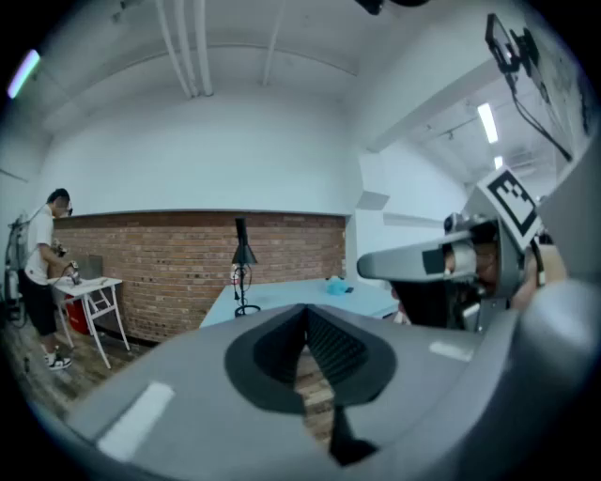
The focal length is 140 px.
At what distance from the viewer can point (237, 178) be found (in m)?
1.109

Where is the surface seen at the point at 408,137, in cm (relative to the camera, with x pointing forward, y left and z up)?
(208.6, -213.9, 202.1)

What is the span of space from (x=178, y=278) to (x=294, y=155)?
1.600m

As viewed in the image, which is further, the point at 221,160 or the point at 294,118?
the point at 294,118

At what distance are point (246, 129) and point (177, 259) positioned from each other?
1390 mm

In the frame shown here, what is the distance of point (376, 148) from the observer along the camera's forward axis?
4.408 ft

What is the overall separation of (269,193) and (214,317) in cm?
101.4

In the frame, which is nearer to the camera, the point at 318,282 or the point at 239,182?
the point at 239,182

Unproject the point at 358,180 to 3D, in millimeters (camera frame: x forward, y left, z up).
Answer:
(1331, -578, 584)

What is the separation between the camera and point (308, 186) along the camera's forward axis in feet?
4.342

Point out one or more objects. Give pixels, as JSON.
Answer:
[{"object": "lamp", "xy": [242, 268]}]

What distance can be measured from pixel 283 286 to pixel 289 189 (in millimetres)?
873

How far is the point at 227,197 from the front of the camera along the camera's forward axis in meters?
1.081

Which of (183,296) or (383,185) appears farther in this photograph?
(383,185)

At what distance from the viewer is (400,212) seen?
5.722 feet

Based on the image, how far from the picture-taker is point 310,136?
4.458 feet

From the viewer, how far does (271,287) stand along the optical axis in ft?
3.848

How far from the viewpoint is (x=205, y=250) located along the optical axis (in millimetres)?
1119
